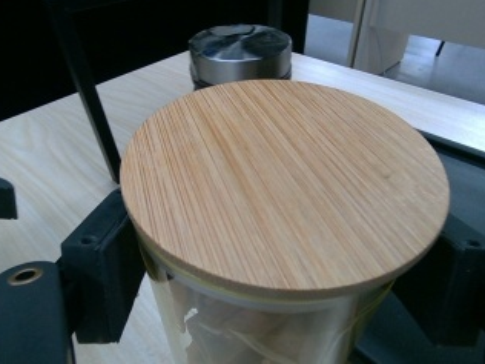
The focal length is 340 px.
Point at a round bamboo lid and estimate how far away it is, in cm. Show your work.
Location: (286, 189)
Edge pixels: (123, 189), (447, 189)
Size in pixels = 447 − 123 = 324 px
Actual size ≈ 6.6 cm
Distance from the camera = focal length × actual size ÷ size in pixels = 340 × 6.6 ÷ 324 = 6.9 cm
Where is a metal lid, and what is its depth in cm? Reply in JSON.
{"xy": [238, 52], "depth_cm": 16.2}
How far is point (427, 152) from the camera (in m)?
0.075
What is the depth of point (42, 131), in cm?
34.5
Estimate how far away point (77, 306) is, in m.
0.068
